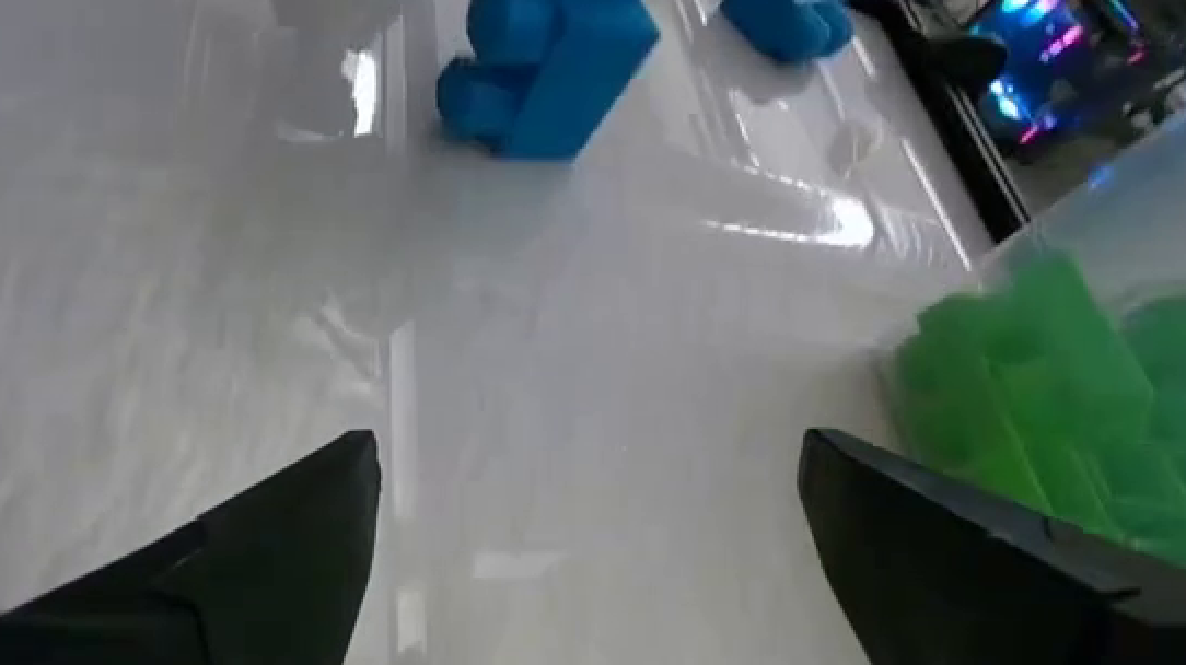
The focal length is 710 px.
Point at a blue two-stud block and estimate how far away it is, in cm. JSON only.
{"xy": [563, 33], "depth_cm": 22.8}
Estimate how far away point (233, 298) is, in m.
0.198
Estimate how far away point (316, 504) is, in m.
0.081
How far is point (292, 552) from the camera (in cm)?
7.5
